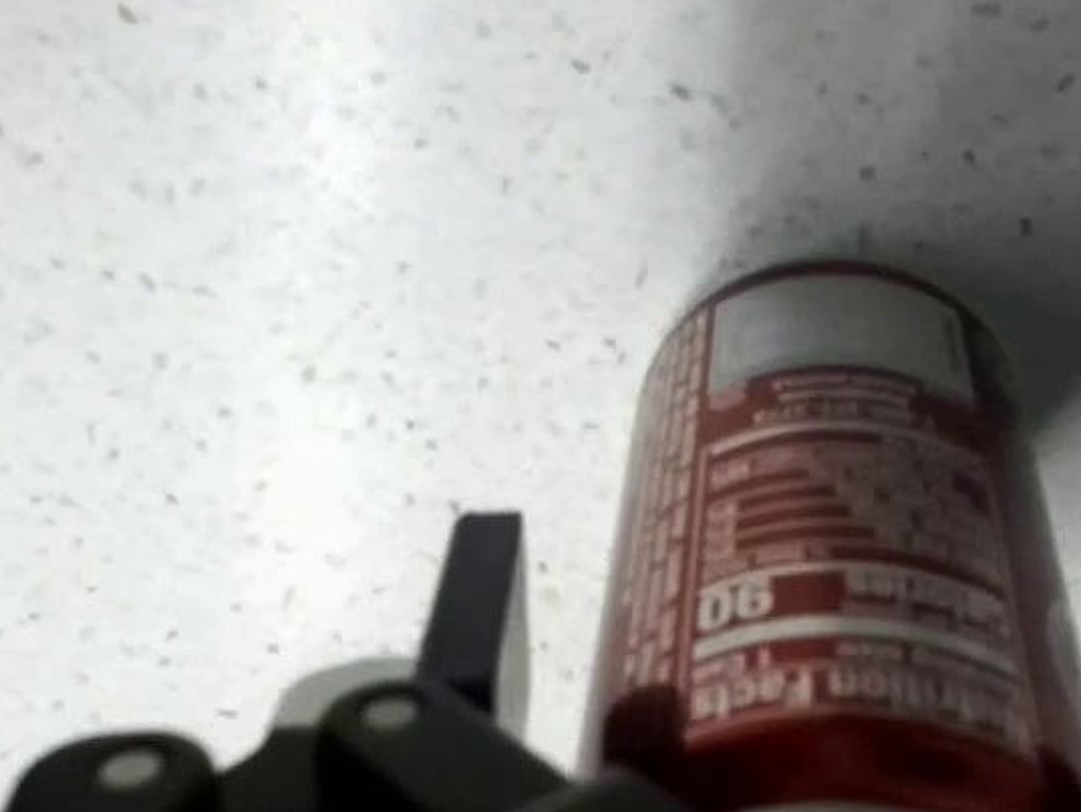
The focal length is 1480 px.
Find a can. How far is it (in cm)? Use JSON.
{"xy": [842, 688], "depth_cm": 14.0}
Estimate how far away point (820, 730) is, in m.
0.136
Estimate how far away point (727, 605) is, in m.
0.153
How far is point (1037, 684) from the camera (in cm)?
14.8
